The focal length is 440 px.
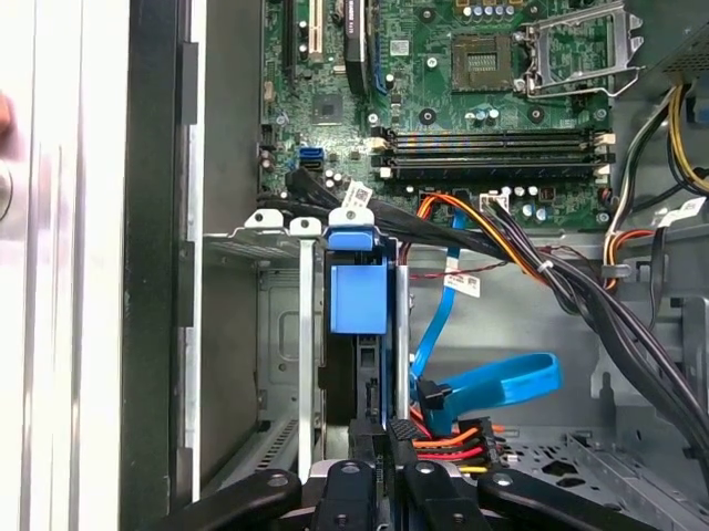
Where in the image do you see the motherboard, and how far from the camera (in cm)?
[466, 87], 30.7 cm

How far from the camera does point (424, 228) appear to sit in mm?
243

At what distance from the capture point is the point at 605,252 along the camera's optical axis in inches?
11.23

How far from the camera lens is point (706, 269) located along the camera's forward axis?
21.3 cm

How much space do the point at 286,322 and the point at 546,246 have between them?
0.194 meters

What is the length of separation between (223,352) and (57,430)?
0.200 meters

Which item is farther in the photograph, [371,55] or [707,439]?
[371,55]

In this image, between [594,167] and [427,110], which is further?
[427,110]

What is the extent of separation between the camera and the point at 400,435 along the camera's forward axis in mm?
143

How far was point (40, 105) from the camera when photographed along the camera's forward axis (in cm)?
35.4

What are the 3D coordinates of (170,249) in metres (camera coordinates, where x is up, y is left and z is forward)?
(0.008, 0.065, 0.158)

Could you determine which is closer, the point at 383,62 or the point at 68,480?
the point at 383,62

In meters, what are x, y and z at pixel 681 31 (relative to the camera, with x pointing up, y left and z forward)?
(0.132, -0.182, 0.241)

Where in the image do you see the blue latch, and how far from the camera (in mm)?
(359, 282), 168 mm

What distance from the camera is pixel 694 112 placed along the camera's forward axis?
305 millimetres

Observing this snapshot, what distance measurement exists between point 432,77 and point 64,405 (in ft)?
1.228

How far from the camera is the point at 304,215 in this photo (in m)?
0.261

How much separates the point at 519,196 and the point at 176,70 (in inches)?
8.93

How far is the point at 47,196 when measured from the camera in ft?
1.149
